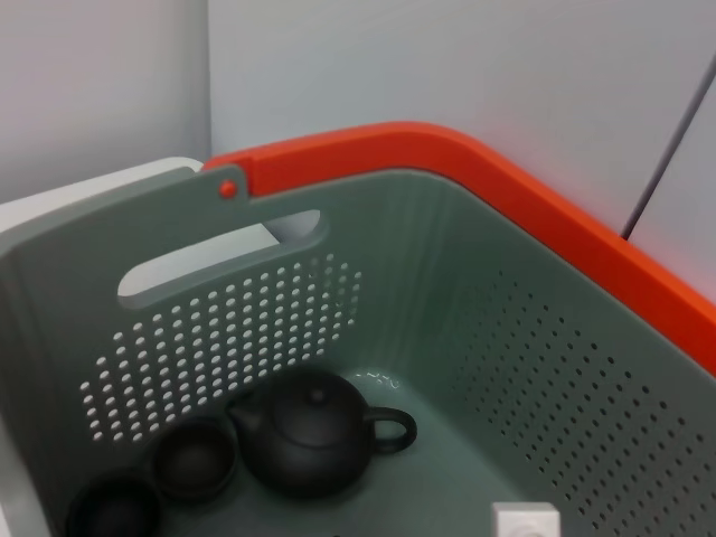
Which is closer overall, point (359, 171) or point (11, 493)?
point (11, 493)

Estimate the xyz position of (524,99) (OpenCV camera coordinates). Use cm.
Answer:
(7.9, -8.6, 33.7)

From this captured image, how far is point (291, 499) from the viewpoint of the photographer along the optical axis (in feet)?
1.34

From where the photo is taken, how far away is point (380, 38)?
16.59 inches

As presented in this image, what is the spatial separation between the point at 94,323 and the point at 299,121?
264mm

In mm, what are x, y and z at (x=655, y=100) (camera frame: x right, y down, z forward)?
(120, -71, 284)

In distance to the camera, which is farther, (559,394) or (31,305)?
(559,394)

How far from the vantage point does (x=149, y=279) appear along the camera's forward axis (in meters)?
0.52

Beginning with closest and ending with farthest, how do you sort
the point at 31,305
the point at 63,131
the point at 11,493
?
the point at 11,493, the point at 31,305, the point at 63,131

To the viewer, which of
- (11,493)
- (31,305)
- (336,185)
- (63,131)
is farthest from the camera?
(63,131)

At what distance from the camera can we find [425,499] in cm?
42.3

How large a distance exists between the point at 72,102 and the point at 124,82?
48 millimetres

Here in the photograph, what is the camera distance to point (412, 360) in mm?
468

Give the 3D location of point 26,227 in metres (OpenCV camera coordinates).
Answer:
(-0.133, -0.017, 0.269)

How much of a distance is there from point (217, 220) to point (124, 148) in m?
0.36

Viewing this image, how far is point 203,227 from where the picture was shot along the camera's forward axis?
32.6 centimetres

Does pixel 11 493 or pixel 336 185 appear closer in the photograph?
pixel 11 493

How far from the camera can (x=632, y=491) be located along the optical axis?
358mm

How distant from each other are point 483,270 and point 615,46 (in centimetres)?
13.7

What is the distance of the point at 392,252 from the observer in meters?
0.41

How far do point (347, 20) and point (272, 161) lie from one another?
0.16m

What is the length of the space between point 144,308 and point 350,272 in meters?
0.12

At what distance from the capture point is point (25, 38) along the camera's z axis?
1.730 feet
